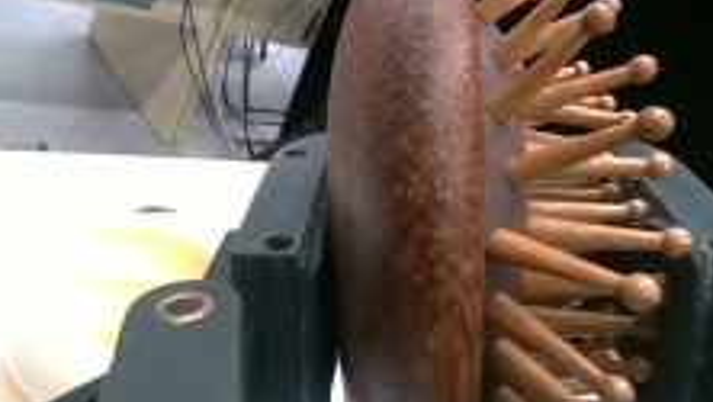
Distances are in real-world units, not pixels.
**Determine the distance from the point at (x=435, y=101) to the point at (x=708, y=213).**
3.9 cm

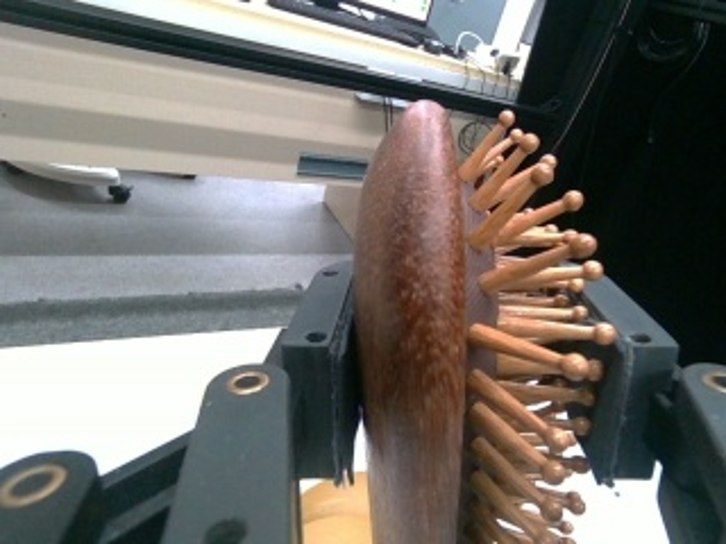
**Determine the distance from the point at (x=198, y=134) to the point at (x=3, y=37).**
39.7 cm

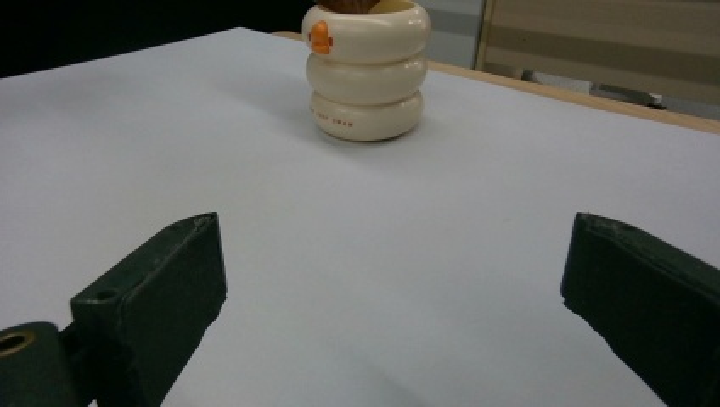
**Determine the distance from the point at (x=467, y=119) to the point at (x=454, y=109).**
2.5 cm

